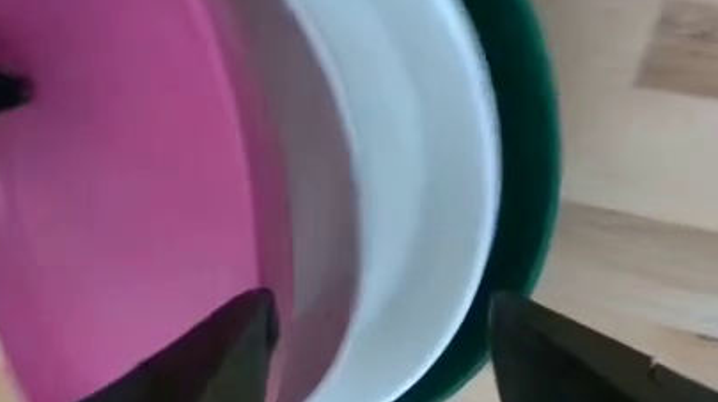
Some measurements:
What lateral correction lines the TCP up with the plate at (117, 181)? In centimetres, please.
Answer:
Left by 8.6cm
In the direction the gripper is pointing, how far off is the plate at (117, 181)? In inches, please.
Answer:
About 4.0in
